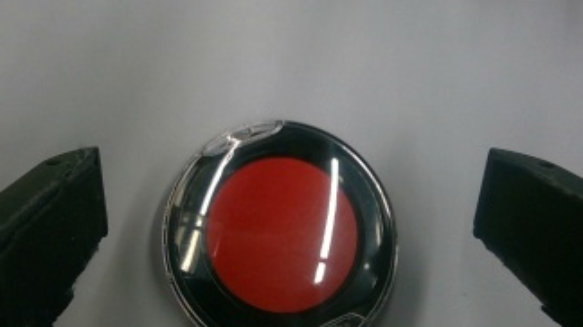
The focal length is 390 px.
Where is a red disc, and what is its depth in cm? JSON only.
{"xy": [283, 236], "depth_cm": 10.4}
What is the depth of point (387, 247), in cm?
10.5
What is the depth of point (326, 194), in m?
0.11
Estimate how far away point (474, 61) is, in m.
0.14
